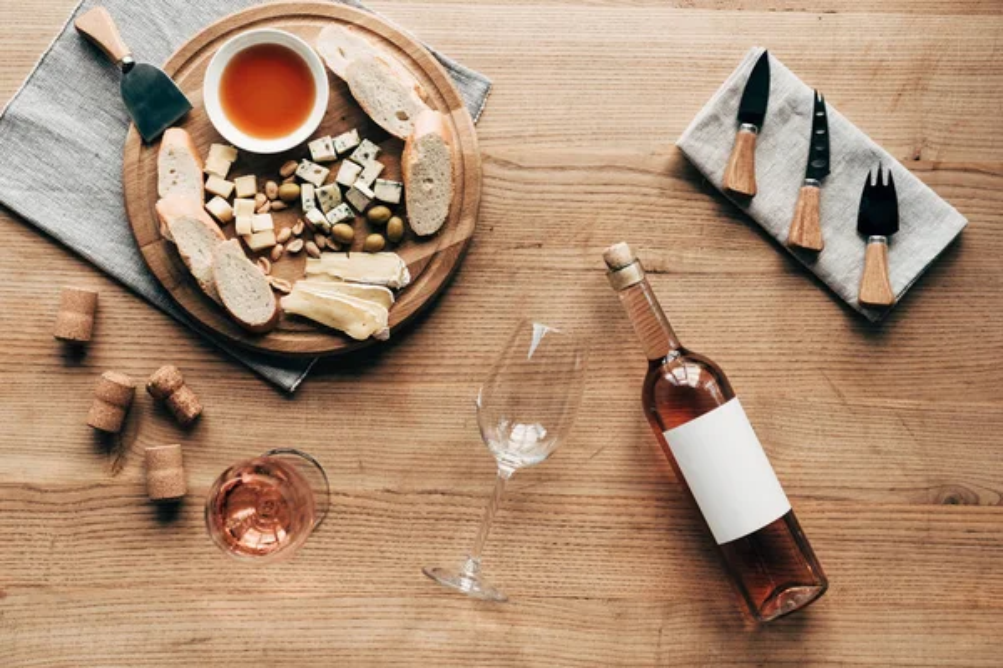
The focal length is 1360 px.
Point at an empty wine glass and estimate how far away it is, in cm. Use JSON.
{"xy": [520, 425], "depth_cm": 103.3}
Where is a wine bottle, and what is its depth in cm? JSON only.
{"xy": [717, 458], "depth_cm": 102.1}
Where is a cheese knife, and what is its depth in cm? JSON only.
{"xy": [813, 182], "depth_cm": 108.6}
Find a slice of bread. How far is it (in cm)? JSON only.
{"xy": [428, 174], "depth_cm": 106.1}
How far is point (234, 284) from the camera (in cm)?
105.3
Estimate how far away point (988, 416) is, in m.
1.11
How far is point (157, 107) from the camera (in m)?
1.06
